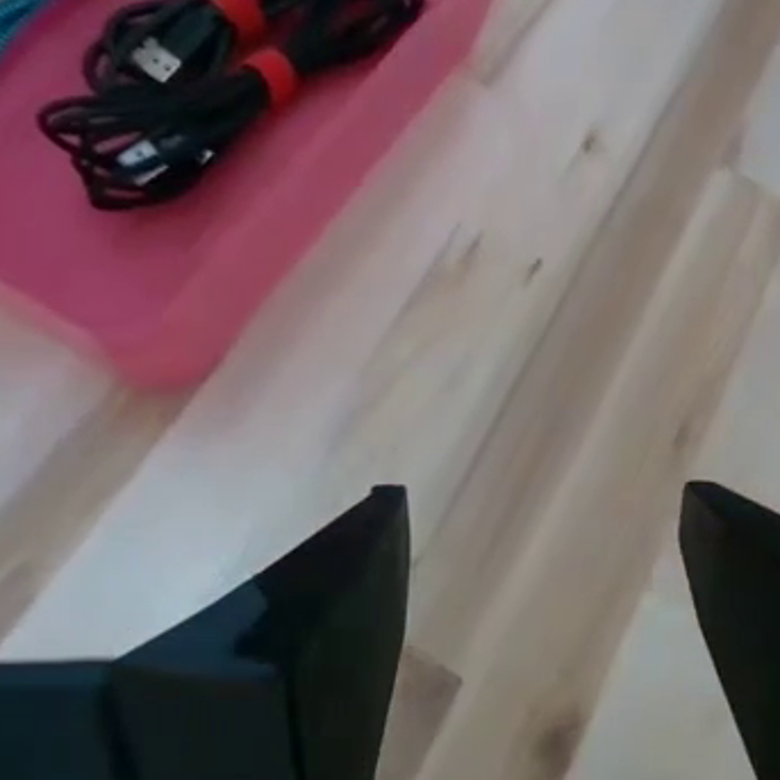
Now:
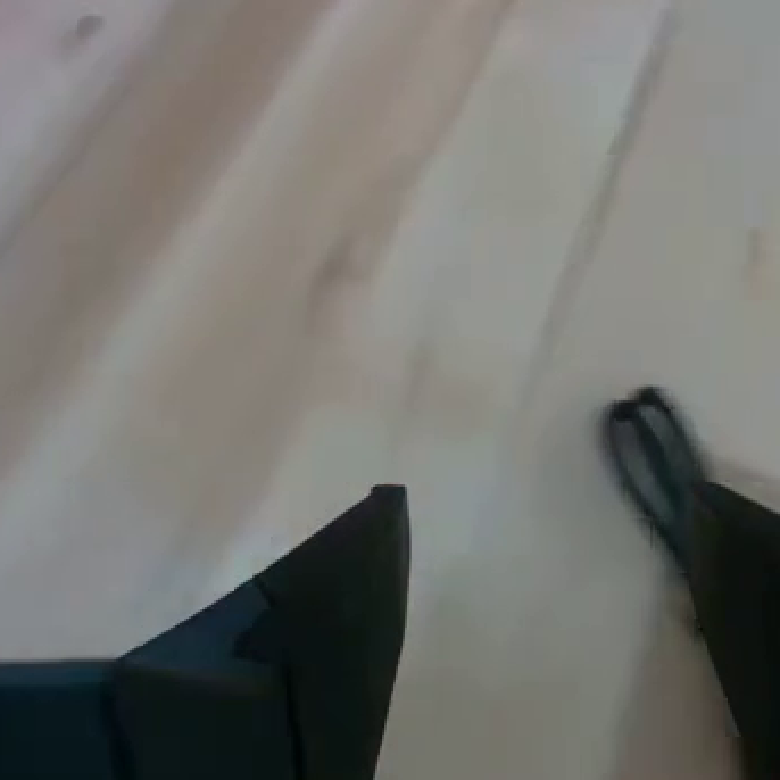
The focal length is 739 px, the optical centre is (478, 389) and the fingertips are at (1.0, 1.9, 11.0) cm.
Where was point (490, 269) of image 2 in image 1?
[772, 445]
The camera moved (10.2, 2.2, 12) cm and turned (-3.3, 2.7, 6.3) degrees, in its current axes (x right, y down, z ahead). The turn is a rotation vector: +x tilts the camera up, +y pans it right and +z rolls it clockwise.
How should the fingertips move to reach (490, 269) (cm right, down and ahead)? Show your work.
In image 1: (772, 445)
Lens distortion: small
With the camera's turn undone = (772, 445) rotated by (3.3, -2.7, -6.3) degrees = (734, 372)
Disparity in x = 734 - 490 = 244 px
Pixels from centre = 734 - 478 = 256 px
Depth = (focal length · move right - pixels from centre · move ahead) / disparity = (739 · 10.2 - 256 · 12) / 244 = (7537.8 - 3072) / 244 = 4465.8 / 244 = 18.3 cm
Right of the camera = (x - centre x) · depth / focal length = (490 - 478) · 18.3 / 739 = 0.3 cm
Down from the camera = (y - centre y) · depth / focal length = (269 - 389) · 18.3 / 739 = -3.0 cm
From the fingertips = (right, down, depth) - fingertips = (0.3, -3.0, 18.3) - (1.0, 1.9, 11.0) = (-0.7, -4.9, 7.3) cm
Between the fingers? no
